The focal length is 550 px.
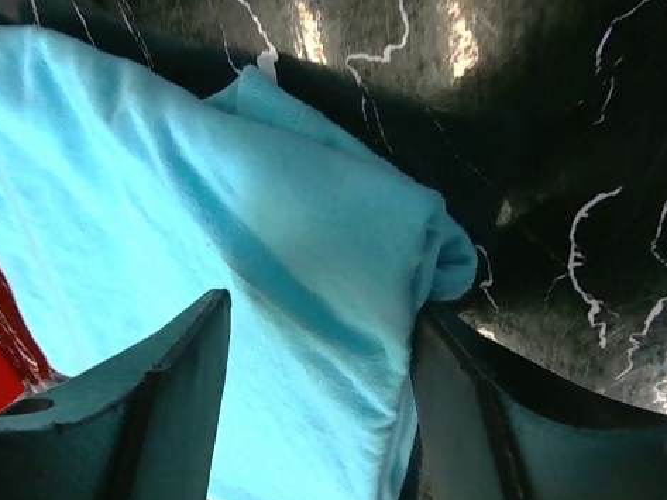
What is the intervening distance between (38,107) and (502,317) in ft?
0.498

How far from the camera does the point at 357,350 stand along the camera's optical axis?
140mm

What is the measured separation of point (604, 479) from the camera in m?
0.052

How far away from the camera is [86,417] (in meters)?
0.065

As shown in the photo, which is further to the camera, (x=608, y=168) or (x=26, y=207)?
(x=26, y=207)

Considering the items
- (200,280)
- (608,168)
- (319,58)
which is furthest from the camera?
(200,280)

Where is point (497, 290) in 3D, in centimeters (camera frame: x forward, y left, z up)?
(13.4, -3.9, -1.0)

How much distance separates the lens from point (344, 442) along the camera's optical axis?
0.168m

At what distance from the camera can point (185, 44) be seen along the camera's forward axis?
0.489 feet

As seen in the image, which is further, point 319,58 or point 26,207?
point 26,207

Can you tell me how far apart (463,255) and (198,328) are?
60mm

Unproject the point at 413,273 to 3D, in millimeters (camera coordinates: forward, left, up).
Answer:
(121, -17, -5)

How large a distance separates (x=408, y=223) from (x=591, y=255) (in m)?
0.039

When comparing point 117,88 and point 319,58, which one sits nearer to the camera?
point 319,58

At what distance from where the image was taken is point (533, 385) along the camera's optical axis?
8.4 cm

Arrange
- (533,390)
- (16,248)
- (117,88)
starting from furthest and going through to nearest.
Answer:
(16,248), (117,88), (533,390)

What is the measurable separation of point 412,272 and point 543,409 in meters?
0.052

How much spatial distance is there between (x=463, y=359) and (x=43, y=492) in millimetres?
66

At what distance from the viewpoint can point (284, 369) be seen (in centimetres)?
16.5

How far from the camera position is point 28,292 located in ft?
0.832

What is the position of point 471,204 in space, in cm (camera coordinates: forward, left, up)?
(12.5, -3.1, 1.0)

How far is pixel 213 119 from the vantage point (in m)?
0.136

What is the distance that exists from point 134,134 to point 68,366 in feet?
0.603
